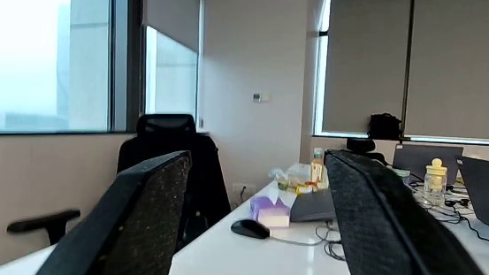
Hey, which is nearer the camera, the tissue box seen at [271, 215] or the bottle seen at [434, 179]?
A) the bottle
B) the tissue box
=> B) the tissue box
